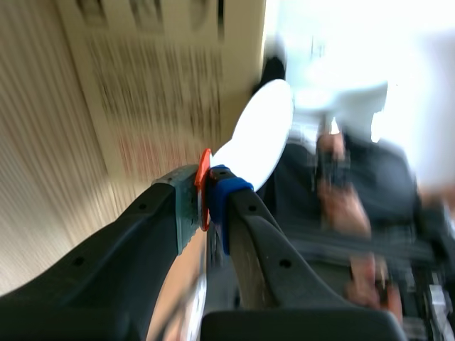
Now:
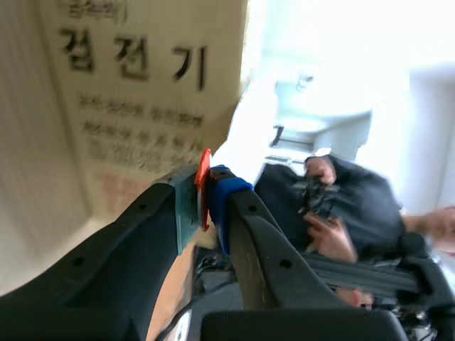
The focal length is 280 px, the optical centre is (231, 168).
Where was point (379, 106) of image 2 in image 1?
[397, 77]
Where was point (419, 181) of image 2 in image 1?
[436, 154]
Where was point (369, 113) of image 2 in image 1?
[384, 85]
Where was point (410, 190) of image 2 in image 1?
[426, 164]
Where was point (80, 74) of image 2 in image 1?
[92, 30]
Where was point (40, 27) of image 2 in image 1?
out of view
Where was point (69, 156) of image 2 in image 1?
[85, 121]
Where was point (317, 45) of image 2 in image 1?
[331, 13]
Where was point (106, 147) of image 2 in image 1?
[123, 110]
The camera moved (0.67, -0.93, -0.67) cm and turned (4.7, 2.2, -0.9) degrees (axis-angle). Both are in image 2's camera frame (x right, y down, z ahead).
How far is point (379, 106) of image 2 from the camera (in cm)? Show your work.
Same point in image 1: (397, 77)
Lens distortion: small
Without the rotation = (397, 77) rotated by (-4.7, -2.2, 0.9) degrees = (381, 106)
Shift in x = 381 − 379 = 2 px, too small to triangulate
Depth by eye ≈ 257.6 cm
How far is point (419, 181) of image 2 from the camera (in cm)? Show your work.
Same point in image 1: (436, 154)
Lens distortion: small
Without the rotation = (436, 154) rotated by (-4.7, -2.2, 0.9) degrees = (420, 180)
Shift in x = 420 − 419 = 1 px, too small to triangulate
Depth by eye ≈ 253.4 cm
